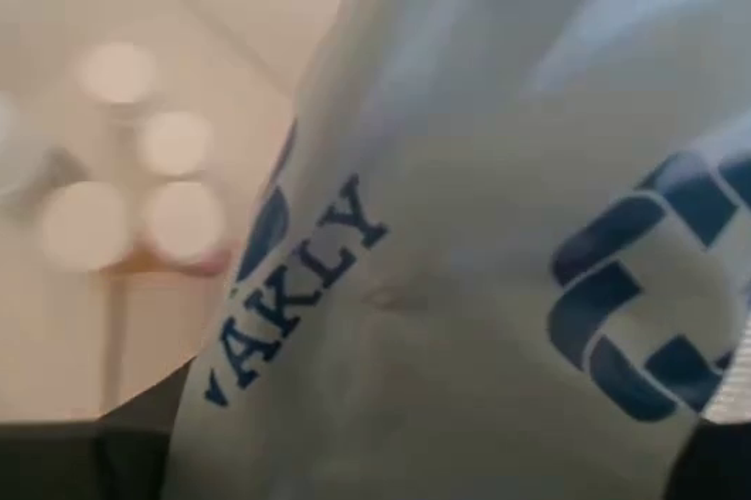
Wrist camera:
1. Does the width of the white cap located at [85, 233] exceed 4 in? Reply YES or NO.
NO
